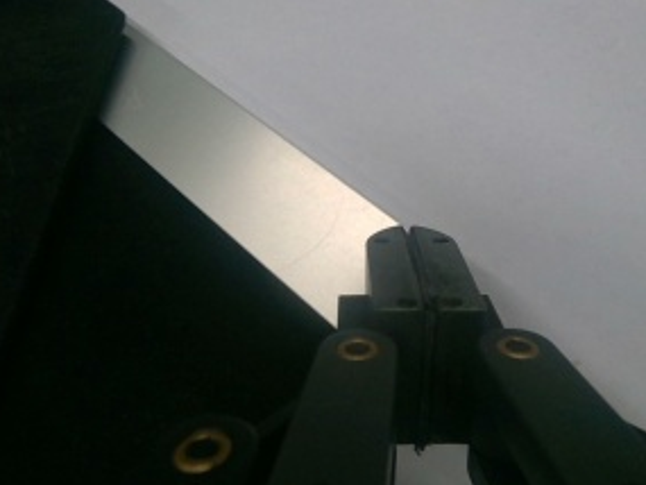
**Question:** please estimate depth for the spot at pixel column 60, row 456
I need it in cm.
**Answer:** 9.4 centimetres

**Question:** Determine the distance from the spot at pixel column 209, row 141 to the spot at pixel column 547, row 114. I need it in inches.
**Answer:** 3.7 inches

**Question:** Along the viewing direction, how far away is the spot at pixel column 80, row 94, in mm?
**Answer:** 134 millimetres

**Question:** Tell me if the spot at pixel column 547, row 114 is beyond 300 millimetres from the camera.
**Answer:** No

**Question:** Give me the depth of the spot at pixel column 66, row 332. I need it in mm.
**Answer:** 111 millimetres

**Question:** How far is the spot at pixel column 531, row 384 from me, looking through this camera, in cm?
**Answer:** 6.1 centimetres

